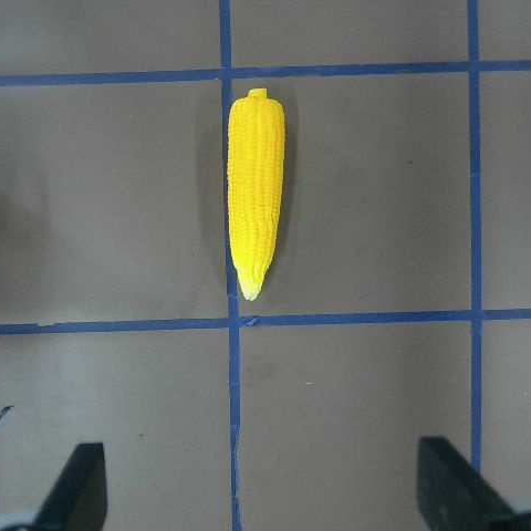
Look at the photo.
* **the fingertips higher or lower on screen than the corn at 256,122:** lower
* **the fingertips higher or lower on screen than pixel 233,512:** higher
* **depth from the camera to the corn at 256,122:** 443 mm
